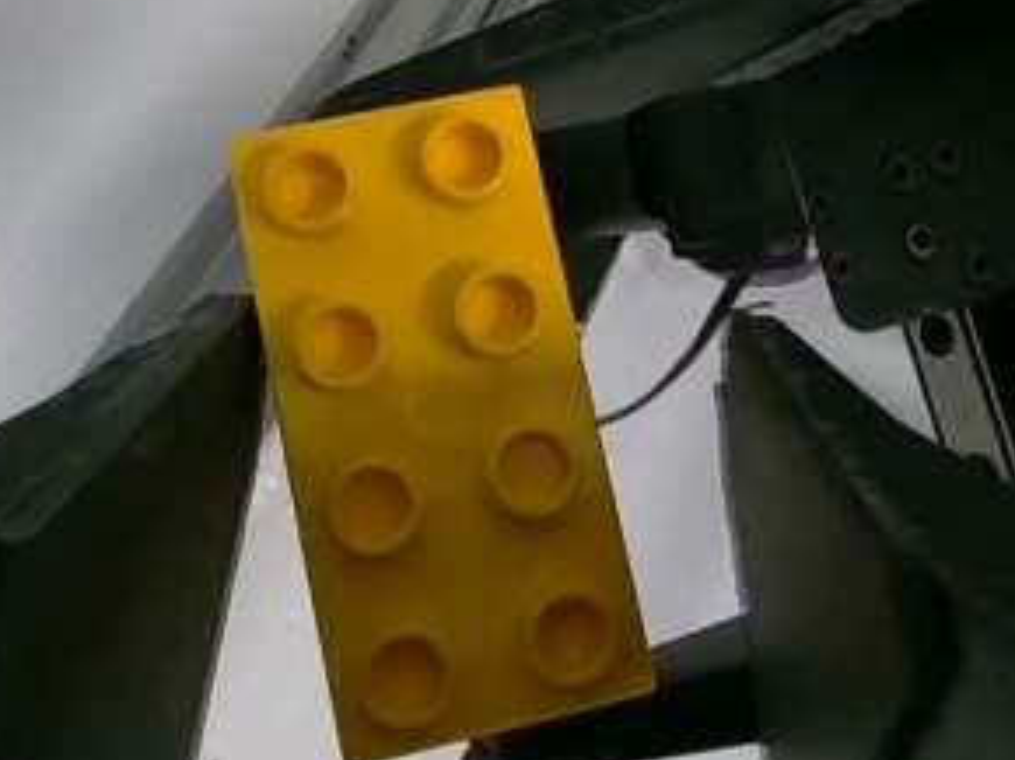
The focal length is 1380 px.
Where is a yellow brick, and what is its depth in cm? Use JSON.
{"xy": [449, 481], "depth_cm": 13.7}
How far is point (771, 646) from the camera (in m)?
0.114
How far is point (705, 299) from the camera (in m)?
0.718
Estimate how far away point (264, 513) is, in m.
0.438
